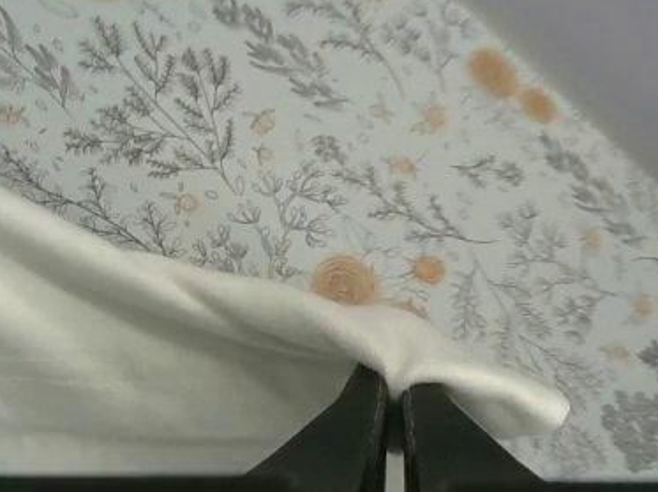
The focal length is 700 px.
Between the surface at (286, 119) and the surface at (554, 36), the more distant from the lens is the surface at (554, 36).
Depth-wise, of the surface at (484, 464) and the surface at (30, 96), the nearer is the surface at (484, 464).
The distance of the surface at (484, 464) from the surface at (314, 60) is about 38.3 centimetres.
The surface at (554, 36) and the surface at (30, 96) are 34.6 centimetres apart.
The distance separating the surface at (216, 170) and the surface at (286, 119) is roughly 5.6 centimetres.
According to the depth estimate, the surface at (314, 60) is 43.6 centimetres from the camera.
